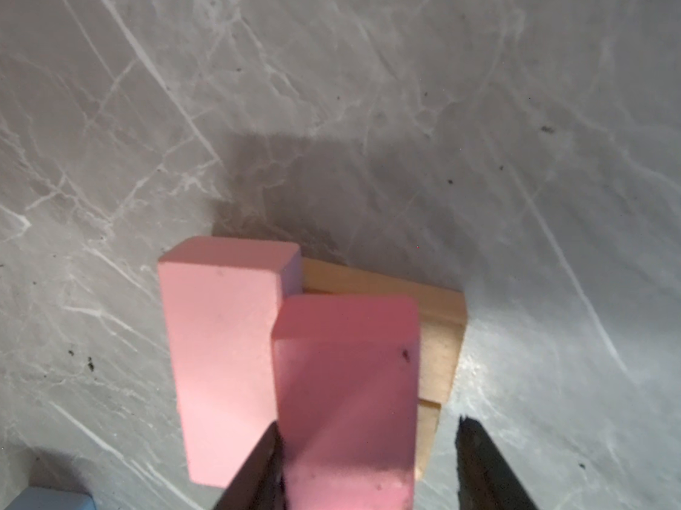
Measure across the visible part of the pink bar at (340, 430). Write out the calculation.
Actual size ≈ 2.7 cm
Edges: (280, 430), (415, 430)
Apparent size = 415 - 280 = 135 px
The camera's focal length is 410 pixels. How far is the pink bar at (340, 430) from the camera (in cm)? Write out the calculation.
Distance from the camera = focal length × actual size / apparent size = 410 × 2.7 / 135 = 8.2 cm
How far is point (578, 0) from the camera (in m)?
0.090
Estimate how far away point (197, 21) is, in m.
0.104
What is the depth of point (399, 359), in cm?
7.7
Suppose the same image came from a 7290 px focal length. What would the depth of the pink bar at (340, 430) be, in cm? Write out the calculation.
Distance from the camera = focal length × actual size / apparent size = 7290 × 2.7 / 135 = 145.8 cm
